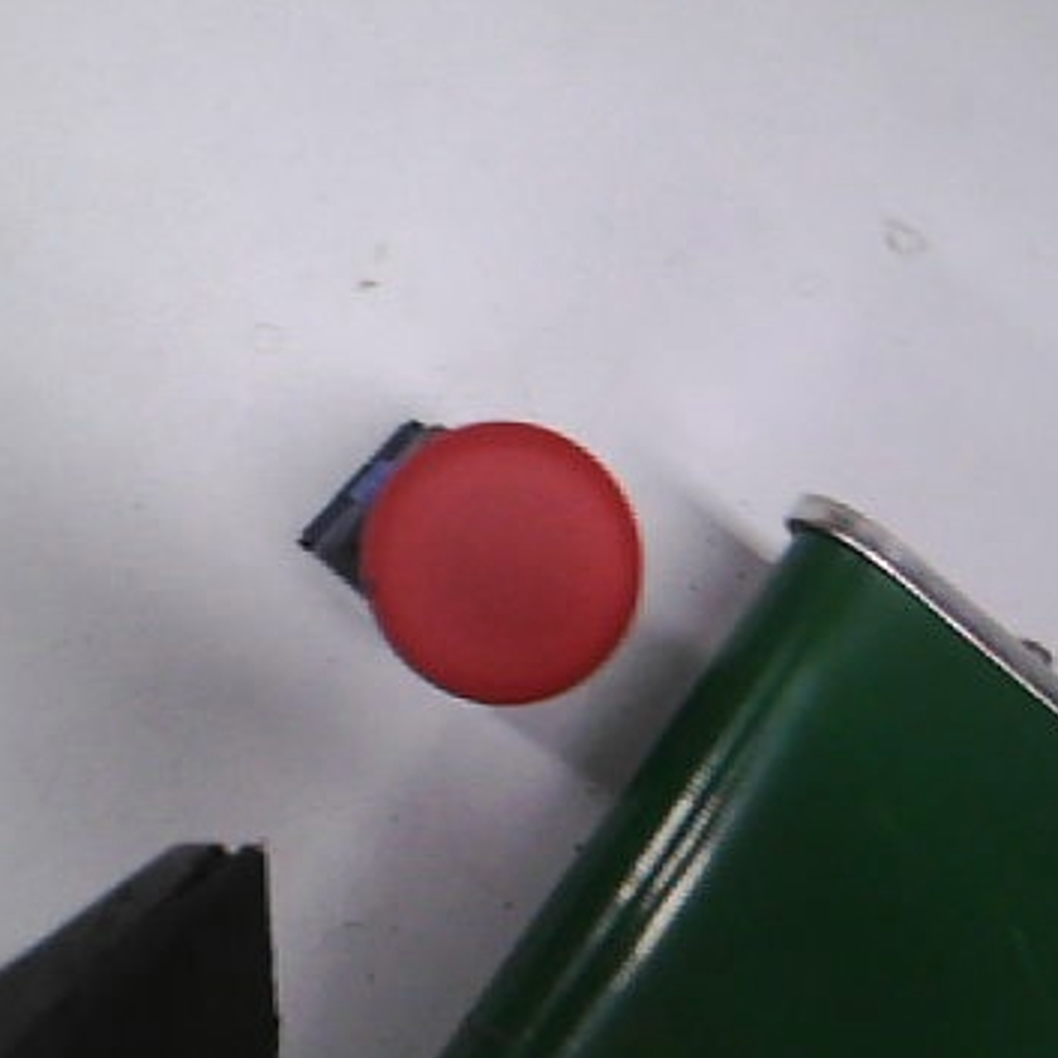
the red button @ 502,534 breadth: 3.8 cm
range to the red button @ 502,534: 19.9 cm
